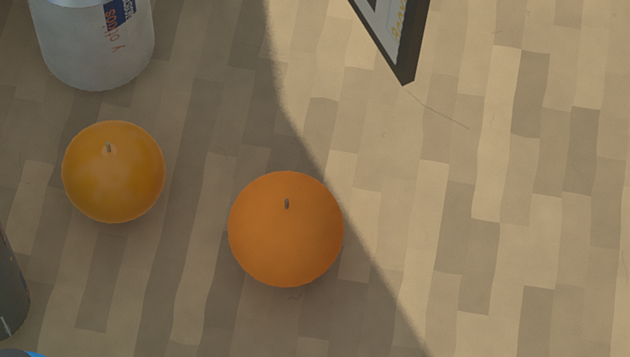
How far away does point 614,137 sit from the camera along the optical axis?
0.93 m

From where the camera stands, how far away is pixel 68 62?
898 millimetres

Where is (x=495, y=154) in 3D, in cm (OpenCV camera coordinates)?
(11.6, -1.5, 92.4)

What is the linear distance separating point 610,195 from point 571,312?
8.4 centimetres

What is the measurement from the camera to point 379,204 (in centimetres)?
90.6

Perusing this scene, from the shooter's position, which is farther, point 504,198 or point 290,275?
point 504,198

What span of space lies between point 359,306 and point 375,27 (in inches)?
6.95

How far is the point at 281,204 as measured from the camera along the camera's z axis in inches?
32.81

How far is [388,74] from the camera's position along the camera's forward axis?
94.5cm

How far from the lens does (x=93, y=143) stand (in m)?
0.85

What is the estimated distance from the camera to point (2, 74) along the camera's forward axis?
93.6 cm

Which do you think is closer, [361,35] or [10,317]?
[10,317]

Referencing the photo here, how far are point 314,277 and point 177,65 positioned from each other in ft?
0.60

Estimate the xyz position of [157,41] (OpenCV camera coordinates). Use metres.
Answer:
(-0.104, -0.091, 0.950)

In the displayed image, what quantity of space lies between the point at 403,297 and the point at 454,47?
181mm

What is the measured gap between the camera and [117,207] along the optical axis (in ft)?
2.81

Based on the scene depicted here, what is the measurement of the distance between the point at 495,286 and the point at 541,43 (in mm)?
178

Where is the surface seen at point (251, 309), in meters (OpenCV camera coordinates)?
(-0.039, 0.079, 0.874)

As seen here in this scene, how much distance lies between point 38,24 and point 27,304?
0.17 meters

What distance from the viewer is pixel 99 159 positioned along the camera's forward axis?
0.85 meters
